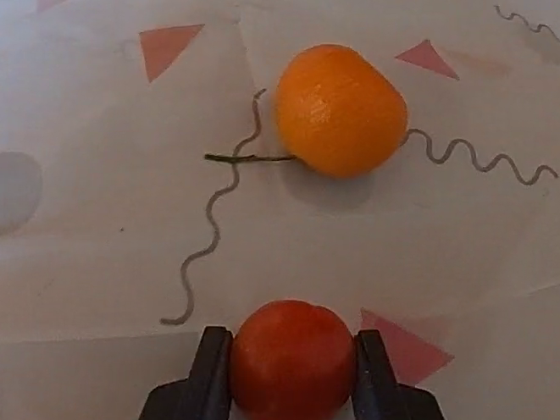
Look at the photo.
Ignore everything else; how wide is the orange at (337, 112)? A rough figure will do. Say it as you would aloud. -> Four centimetres.
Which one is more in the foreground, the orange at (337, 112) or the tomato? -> The tomato.
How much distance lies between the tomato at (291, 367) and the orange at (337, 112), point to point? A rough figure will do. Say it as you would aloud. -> Seven centimetres.
